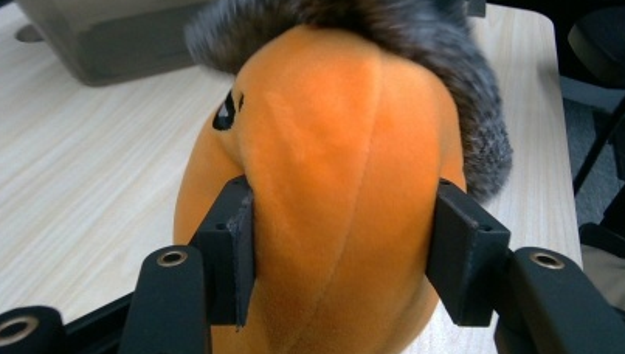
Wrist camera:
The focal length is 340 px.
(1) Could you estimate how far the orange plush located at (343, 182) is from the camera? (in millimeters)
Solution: 76 mm
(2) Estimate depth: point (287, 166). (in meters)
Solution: 0.078 m
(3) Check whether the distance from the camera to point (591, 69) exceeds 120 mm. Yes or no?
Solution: Yes
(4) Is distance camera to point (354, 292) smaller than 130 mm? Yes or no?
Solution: Yes
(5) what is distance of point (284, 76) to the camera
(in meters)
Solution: 0.082 m
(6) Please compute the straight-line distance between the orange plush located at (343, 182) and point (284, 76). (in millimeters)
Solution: 30 mm
